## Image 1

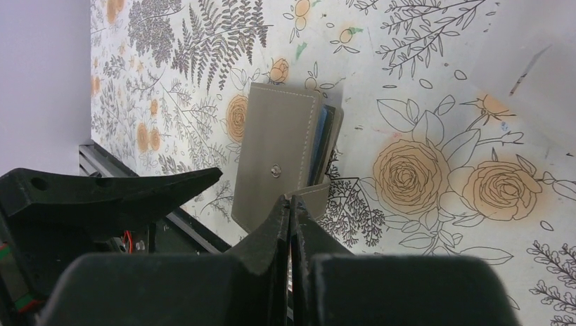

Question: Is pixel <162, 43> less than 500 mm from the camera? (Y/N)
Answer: Y

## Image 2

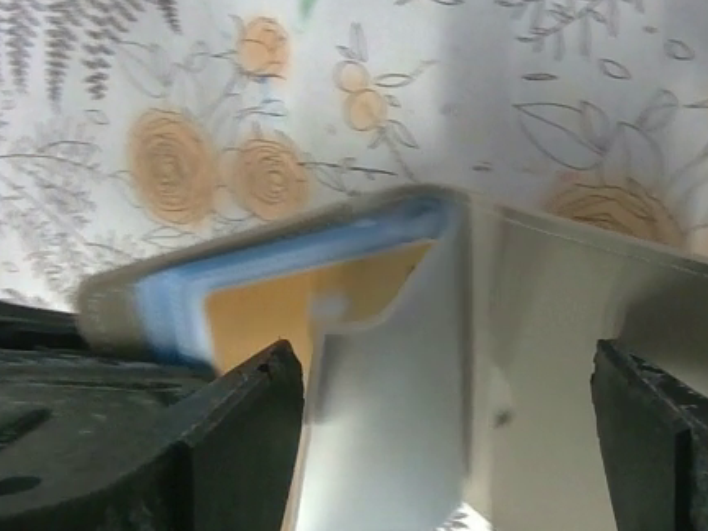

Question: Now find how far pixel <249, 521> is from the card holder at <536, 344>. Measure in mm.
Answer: Approximately 80 mm

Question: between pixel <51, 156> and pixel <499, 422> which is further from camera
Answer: Pixel <51, 156>

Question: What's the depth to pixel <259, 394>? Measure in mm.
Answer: Approximately 120 mm

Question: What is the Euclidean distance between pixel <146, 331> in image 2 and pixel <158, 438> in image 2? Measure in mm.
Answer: Approximately 59 mm

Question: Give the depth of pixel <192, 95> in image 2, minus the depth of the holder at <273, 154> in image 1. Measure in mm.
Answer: 41 mm

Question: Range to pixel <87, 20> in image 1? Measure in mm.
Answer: Approximately 564 mm

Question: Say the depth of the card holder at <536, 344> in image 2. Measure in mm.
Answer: Approximately 164 mm

